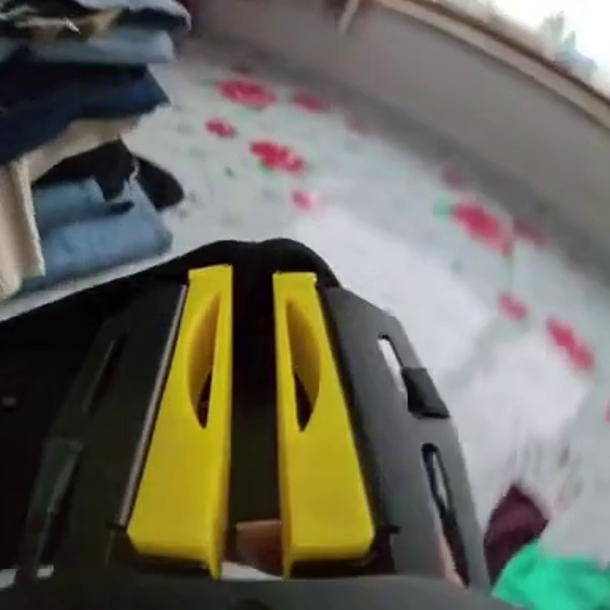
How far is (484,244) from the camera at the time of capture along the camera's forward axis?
3.729 feet

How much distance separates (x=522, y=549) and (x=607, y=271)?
125.7cm

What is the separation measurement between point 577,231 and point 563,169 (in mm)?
227

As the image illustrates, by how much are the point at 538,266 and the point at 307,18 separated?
1.170m

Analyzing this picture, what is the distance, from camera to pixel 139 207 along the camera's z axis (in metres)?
0.660

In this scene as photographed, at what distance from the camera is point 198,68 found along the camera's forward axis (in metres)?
1.308

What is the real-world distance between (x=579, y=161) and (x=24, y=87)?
5.402 ft

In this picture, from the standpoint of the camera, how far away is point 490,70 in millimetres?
1334

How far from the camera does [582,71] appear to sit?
4.211 feet

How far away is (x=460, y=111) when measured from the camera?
145.5 cm

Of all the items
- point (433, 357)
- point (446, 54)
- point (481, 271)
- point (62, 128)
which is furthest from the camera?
point (446, 54)

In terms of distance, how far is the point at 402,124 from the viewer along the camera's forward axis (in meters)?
1.538

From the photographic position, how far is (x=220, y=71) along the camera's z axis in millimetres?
1339

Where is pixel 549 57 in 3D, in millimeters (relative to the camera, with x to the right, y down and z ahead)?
(884, -832, 1300)

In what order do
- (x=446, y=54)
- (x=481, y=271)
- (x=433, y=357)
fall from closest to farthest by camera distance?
(x=433, y=357) → (x=481, y=271) → (x=446, y=54)

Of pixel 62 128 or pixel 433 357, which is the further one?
pixel 433 357

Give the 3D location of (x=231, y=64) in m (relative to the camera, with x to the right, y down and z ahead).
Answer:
(-0.240, -0.851, 1.418)

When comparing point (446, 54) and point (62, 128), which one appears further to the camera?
point (446, 54)

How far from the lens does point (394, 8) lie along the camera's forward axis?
1.320 meters

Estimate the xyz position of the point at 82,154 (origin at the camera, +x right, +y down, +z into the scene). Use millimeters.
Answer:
(-271, -186, 483)

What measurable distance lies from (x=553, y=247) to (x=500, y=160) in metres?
0.385

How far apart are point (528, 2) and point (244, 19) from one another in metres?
1.066

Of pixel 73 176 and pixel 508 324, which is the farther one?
pixel 508 324
